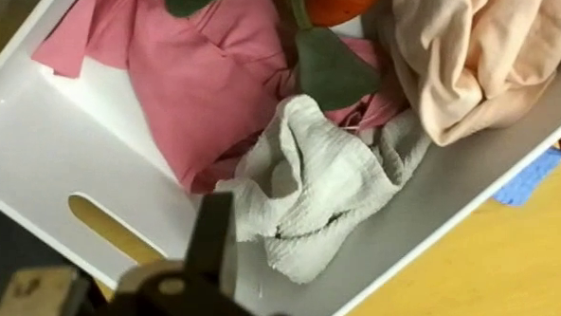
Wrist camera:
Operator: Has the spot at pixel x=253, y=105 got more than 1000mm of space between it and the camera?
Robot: No
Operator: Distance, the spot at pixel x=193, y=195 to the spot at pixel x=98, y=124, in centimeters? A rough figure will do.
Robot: approx 10cm
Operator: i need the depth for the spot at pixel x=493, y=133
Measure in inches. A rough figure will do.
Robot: Somewhere near 19in.
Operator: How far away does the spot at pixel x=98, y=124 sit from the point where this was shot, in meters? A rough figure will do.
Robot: 0.60m.
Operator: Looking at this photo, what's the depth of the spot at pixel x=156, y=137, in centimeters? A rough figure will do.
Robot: Estimated at 59cm.
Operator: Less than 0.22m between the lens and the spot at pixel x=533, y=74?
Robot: No
